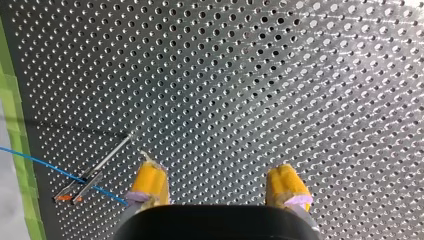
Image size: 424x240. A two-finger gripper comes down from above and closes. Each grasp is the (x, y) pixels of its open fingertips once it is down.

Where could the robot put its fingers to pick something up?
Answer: [[54, 173], [104, 199]]

